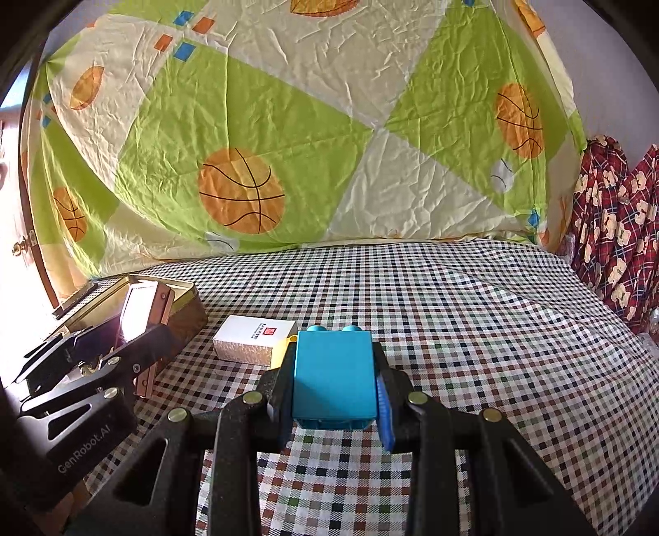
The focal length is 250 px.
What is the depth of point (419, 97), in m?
0.31
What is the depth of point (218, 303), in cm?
32.5
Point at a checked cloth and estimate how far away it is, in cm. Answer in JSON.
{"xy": [484, 323], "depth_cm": 24.1}
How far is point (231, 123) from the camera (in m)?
0.33
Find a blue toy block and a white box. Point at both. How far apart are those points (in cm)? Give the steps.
Blue toy block: at (335, 369), depth ≈ 9.2 cm
White box: at (246, 339), depth ≈ 21.6 cm
Difference in the image plane ≈ 8.1 cm
Depth difference = 21.6 - 9.2 = 12.4 cm
Straight-line distance = √(difference in the image plane² + depth difference²) = √(8.1² + 12.4²) = 14.8 cm
